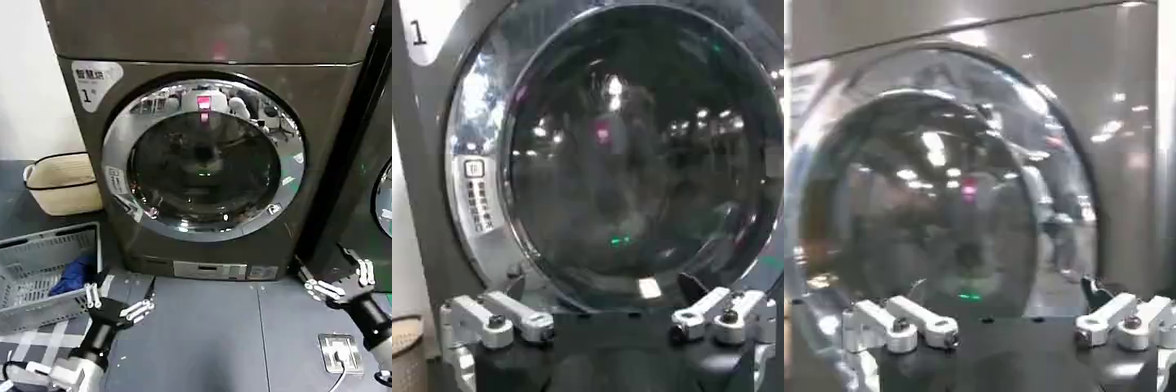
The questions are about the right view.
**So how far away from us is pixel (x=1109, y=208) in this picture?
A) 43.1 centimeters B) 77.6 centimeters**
A)

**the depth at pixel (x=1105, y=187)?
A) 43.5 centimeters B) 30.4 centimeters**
A)

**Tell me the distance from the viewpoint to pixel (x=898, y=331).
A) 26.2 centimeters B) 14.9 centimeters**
B)

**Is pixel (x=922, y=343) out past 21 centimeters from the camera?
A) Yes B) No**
B)

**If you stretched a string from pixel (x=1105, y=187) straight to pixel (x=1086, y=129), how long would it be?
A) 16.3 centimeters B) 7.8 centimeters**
B)

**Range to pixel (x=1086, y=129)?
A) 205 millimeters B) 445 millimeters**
B)

